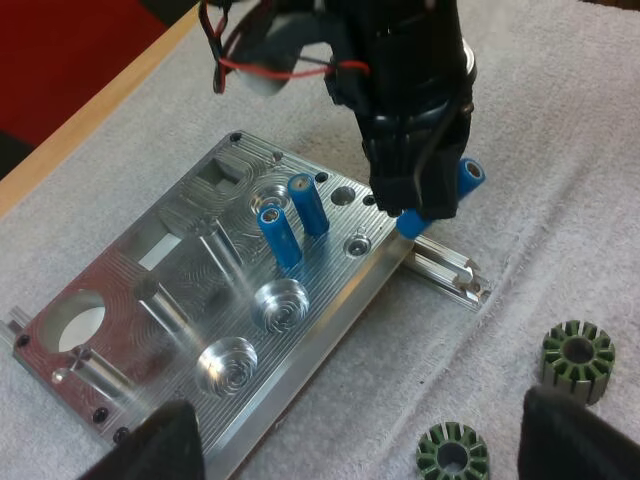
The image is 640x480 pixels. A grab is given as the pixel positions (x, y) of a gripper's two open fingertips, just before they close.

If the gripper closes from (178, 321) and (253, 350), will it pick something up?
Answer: No

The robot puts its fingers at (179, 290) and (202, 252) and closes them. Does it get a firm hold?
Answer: No

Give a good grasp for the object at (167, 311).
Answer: [[144, 333], [188, 292]]

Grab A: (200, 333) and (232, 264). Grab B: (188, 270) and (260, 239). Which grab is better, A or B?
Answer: B

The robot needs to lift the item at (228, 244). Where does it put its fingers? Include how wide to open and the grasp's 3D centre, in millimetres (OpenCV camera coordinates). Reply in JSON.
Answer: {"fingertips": [[184, 273], [262, 234]], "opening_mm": 60, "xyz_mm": [-75, 2, 421]}

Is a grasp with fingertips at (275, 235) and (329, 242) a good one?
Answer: No

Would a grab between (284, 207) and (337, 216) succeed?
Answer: Yes

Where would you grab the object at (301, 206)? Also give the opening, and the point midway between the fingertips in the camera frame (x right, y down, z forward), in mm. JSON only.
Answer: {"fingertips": [[284, 207], [337, 218]], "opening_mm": 42, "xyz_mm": [-16, -26, 422]}

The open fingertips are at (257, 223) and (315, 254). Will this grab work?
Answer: Yes

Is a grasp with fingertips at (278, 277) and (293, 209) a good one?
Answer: No

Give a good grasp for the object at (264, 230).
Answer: [[261, 243], [304, 241]]

